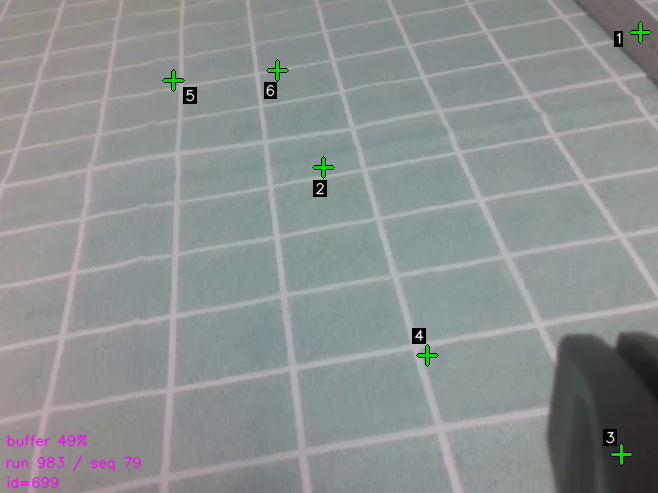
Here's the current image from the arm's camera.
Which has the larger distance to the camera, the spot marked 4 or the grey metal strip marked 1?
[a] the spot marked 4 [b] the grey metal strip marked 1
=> [b]
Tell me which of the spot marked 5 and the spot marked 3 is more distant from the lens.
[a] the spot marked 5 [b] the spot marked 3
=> [a]
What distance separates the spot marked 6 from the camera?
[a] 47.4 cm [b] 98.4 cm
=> [a]
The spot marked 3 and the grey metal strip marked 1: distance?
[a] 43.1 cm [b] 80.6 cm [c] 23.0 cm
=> [a]
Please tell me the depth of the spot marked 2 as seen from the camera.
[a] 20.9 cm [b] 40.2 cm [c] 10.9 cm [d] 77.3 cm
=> [b]
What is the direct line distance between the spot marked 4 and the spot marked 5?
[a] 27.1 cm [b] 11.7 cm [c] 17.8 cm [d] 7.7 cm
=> [a]
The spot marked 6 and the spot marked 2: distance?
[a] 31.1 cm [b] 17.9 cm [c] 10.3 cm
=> [c]
